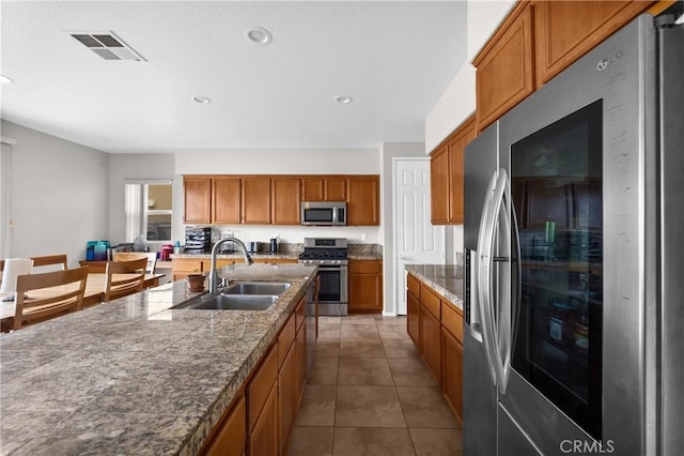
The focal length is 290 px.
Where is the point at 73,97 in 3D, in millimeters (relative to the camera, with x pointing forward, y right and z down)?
(2996, -2769, -1338)

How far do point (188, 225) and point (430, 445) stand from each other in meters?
4.88

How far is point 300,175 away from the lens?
4.92 metres

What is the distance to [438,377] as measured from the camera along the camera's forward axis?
2.21 m

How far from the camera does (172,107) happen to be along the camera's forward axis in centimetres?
326

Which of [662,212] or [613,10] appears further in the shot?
[613,10]

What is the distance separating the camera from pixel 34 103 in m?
3.12

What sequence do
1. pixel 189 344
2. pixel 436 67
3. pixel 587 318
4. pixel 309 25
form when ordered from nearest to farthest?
pixel 587 318, pixel 189 344, pixel 309 25, pixel 436 67

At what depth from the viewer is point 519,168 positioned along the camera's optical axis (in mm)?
942

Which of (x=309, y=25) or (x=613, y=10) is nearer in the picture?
(x=613, y=10)

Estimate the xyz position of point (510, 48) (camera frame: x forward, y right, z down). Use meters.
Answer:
(1.27, 0.73, -0.78)

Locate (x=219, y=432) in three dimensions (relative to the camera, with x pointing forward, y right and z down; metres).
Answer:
(0.73, -0.31, 0.51)

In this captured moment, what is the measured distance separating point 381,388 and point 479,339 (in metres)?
1.53

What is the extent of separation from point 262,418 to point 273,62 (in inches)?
94.4

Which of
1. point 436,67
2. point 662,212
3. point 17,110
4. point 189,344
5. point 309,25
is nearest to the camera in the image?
point 662,212

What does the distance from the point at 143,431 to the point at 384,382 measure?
2.30 metres

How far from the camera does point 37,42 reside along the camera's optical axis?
2.07 m

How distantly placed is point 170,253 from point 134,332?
458 cm

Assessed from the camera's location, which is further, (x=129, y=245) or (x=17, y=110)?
(x=129, y=245)

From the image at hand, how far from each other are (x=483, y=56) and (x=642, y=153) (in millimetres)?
1194

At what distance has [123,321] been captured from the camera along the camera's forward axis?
3.90 feet

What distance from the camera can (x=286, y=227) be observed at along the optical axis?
5.14 m

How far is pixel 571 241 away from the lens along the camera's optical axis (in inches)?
29.6
